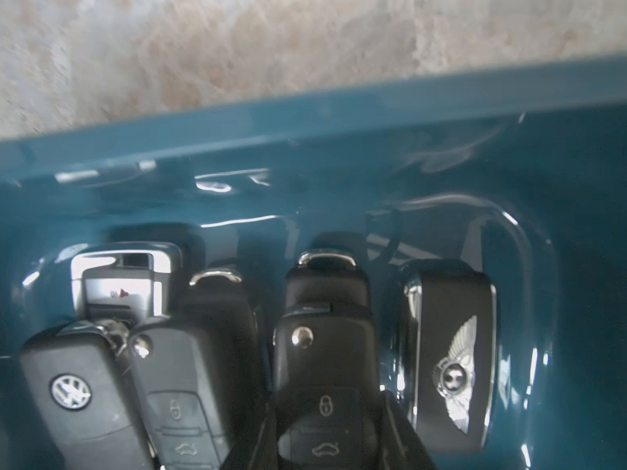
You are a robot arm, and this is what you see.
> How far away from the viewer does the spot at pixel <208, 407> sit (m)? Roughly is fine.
0.09 m
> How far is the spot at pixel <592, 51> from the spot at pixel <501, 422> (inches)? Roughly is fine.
5 in
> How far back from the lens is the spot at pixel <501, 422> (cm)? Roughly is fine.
11 cm
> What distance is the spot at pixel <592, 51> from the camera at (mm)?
89 mm
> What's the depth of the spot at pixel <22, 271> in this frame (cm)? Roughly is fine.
12 cm
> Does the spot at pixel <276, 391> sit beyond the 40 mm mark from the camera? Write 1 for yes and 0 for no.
1
